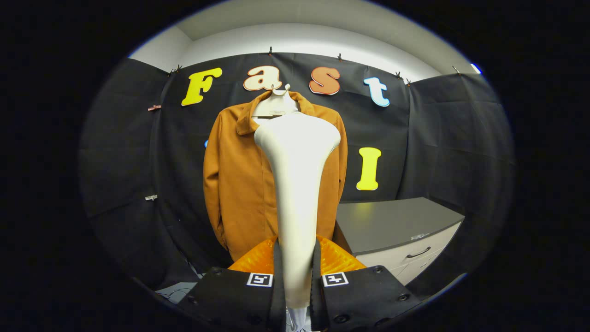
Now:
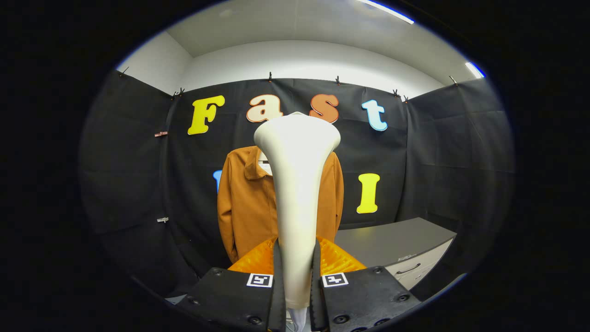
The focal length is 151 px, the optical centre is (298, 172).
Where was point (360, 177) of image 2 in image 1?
[361, 150]
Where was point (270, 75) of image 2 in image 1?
[270, 50]
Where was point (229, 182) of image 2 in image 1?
[218, 141]
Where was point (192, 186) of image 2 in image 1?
[183, 159]
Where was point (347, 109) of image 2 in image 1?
[349, 82]
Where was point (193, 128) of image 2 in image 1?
[188, 99]
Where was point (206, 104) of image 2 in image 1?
[202, 77]
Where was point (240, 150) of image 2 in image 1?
[233, 107]
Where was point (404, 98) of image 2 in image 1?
[406, 81]
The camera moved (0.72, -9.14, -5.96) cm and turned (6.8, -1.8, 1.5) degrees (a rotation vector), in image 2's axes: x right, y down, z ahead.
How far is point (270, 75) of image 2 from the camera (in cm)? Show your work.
In image 1: (270, 50)
Lens distortion: too large to triangulate
Estimated depth ≈ 86.9 cm
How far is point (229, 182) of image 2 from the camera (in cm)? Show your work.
In image 1: (218, 141)
Lens distortion: too large to triangulate
Estimated depth ≈ 46.4 cm
